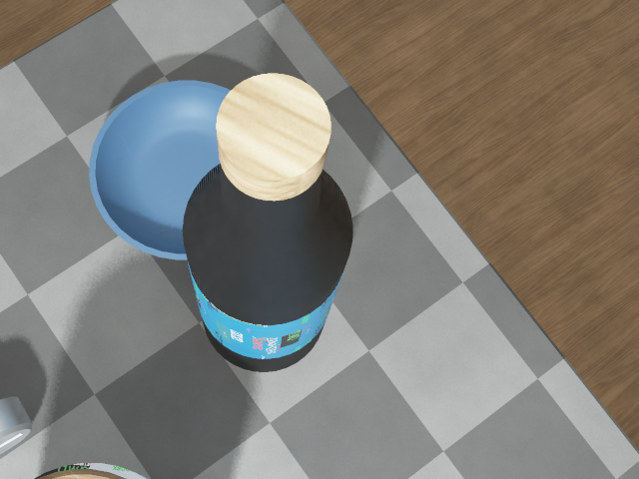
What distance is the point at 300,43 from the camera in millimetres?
518

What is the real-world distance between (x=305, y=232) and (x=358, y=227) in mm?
188

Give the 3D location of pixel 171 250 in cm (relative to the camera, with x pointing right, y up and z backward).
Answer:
(-7.0, -0.5, -46.5)

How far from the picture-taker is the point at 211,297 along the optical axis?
348mm

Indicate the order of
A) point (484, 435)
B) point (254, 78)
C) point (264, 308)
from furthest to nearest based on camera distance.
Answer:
1. point (484, 435)
2. point (264, 308)
3. point (254, 78)

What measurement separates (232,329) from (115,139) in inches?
5.83

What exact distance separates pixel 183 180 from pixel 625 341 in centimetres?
101.5

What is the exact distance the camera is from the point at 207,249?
323 millimetres

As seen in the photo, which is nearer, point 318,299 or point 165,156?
point 318,299

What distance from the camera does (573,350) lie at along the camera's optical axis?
4.430 ft

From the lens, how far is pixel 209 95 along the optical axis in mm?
489

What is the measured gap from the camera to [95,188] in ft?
1.536

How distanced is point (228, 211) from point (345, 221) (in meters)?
0.055

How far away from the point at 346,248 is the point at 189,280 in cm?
15.8

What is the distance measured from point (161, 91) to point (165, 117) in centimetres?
1.4

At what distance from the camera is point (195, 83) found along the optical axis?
0.487m

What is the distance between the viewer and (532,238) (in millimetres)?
1392

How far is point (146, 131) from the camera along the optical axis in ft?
1.612

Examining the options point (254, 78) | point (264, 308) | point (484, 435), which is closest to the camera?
point (254, 78)

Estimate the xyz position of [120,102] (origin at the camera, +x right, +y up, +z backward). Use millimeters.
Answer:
(-102, 70, -502)

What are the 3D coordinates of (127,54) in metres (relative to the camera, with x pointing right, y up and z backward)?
(-0.100, 0.096, -0.510)

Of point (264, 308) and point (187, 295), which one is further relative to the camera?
point (187, 295)

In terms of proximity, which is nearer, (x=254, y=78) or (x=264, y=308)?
(x=254, y=78)
